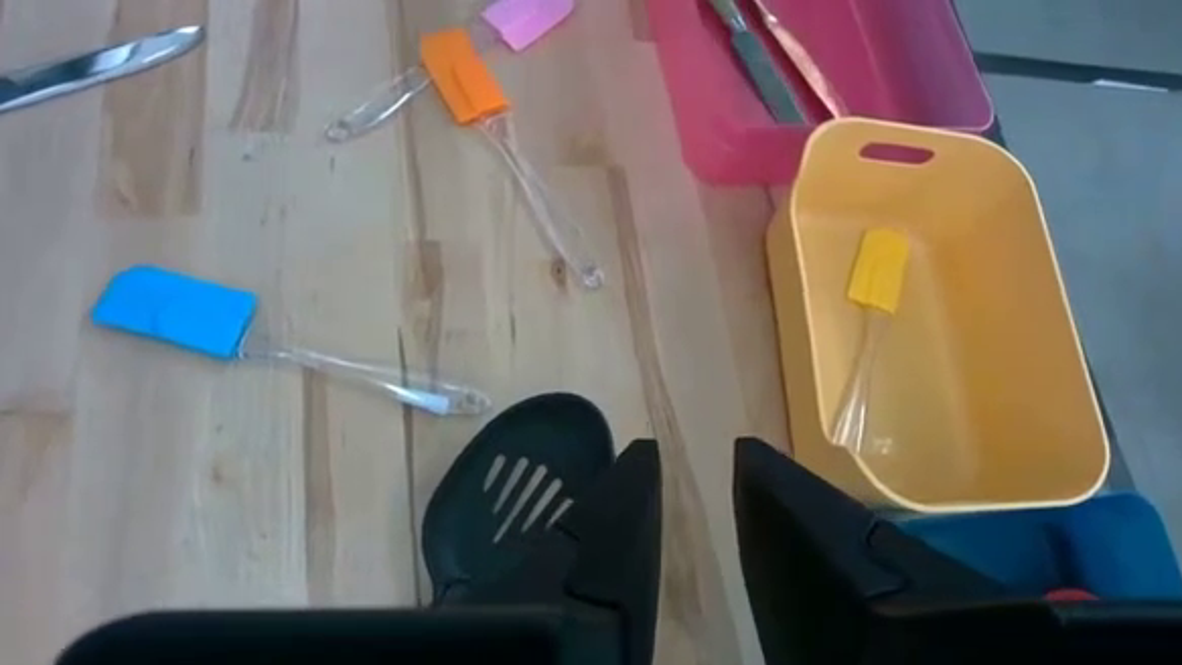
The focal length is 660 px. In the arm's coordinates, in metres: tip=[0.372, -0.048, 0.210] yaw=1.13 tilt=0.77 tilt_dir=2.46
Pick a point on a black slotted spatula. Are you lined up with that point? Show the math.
Black slotted spatula: at (515, 503)
Where the gripper would land if lowered straight down: (561, 570)
Gap right in the image ≈ -0.023 m
Gap up in the image ≈ 0.029 m
Image right, in the arm's axes = (cos(yaw), sin(yaw)) = (cos(1.13), sin(1.13)) = (0.427, 0.904)
Image up, in the arm's axes = (-sin(yaw), cos(yaw)) = (-0.904, 0.427)
Move = gap right · image right + gap up · image up = -0.023 · (0.427, 0.904) + 0.029 · (-0.904, 0.427) = (-0.036, -0.008) m
Goal = tip + move = (0.372, -0.048) + (-0.036, -0.008) = (0.336, -0.056) m
Length of the move = √((-0.036)² + (-0.008)²) = 0.037 m
Lined up (within 0.02 m)? 0.037 ≥ 0.02, so no
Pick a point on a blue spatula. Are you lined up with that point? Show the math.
Blue spatula: at (173, 315)
Where the gripper would land if lowered straight down: (561, 570)
Gap right in the image ≈ -0.181 m
Gap up in the image ≈ 0.103 m
Image right, in the arm's axes = (cos(yaw), sin(yaw)) = (cos(1.13), sin(1.13)) = (0.427, 0.904)
Image up, in the arm's axes = (-sin(yaw), cos(yaw)) = (-0.904, 0.427)
Move = gap right · image right + gap up · image up = -0.181 · (0.427, 0.904) + 0.103 · (-0.904, 0.427) = (-0.170, -0.120) m
Goal = tip + move = (0.372, -0.048) + (-0.170, -0.120) = (0.202, -0.168) m
Length of the move = √((-0.170)² + (-0.120)²) = 0.208 m
Lined up (within 0.02 m)? 0.208 ≥ 0.02, so no
